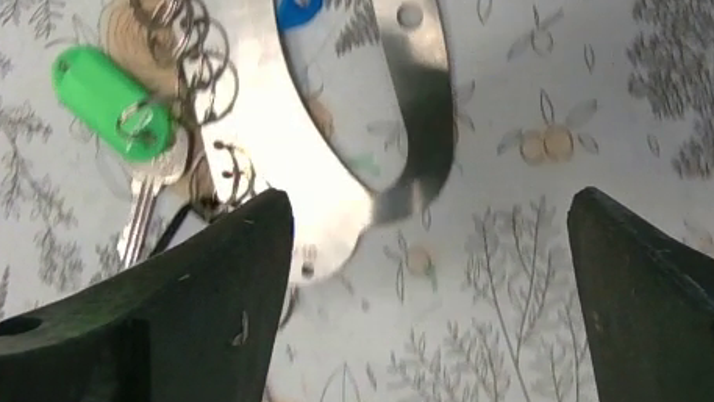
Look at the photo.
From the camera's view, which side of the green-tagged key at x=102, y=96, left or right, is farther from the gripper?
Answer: left
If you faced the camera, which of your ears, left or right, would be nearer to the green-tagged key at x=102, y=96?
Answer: right
